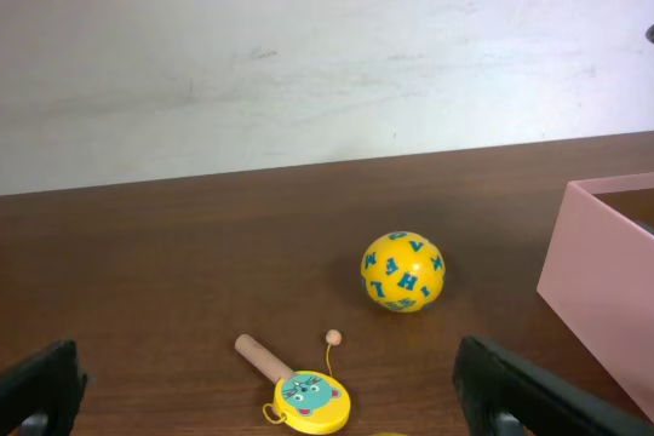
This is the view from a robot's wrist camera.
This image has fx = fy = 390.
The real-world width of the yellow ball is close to 0.064 meters.
